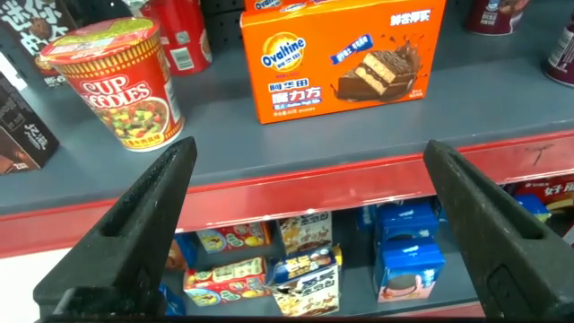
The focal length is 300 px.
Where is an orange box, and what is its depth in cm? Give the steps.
Position in the image: (342, 53)
Edge pixels: (249, 68), (437, 38)
Size in pixels = sqrt((437 - 249)**2 + (68 - 38)**2) = 190 px
Physical size ~ 17.4 cm
Depth = focal length * physical size / size in pixels = 300 * 17.4 / 190 = 27.5 cm
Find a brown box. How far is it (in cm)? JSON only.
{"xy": [29, 143], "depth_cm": 29.0}
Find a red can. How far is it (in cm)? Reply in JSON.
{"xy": [495, 16], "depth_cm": 38.5}
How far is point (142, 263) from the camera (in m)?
0.079
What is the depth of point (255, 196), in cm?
26.2
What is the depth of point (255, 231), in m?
0.630
